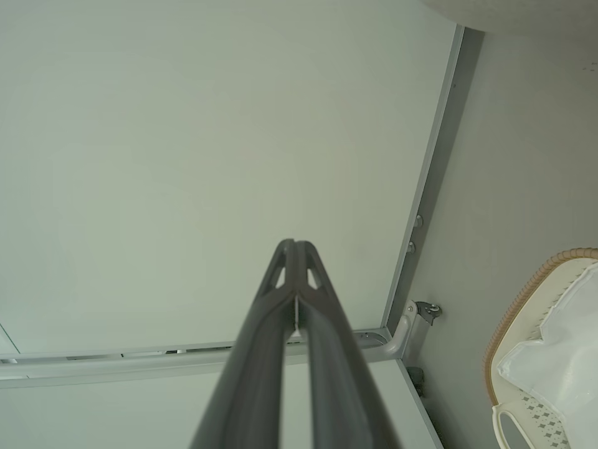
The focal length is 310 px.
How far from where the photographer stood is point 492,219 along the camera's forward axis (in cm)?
63.7

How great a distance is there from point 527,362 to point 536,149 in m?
0.349

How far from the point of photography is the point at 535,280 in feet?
1.246

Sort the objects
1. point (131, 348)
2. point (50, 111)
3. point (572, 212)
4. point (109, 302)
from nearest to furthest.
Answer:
point (572, 212), point (50, 111), point (109, 302), point (131, 348)

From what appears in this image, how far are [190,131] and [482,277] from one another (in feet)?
2.297

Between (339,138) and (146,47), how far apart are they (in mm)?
423

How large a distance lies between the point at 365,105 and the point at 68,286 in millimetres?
863

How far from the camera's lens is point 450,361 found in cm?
79.1

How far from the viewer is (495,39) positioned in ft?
1.974

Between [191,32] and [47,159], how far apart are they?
15.84 inches

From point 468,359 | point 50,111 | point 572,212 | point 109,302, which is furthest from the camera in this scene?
point 109,302

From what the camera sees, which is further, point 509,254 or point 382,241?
point 382,241

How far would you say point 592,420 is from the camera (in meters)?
0.388

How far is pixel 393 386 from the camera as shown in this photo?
0.833 meters

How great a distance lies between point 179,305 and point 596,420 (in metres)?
0.864

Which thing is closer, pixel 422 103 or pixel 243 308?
pixel 422 103

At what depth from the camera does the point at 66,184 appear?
64.2 centimetres

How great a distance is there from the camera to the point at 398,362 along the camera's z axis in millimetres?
900

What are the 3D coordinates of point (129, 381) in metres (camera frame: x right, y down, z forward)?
(-0.451, 0.420, 0.786)

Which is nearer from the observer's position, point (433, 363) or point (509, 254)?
point (509, 254)

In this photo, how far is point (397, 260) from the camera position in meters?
0.890

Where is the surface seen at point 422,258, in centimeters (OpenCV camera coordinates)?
(35.8, 9.8, 90.0)

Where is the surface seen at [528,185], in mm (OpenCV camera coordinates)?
(409, -69, 552)
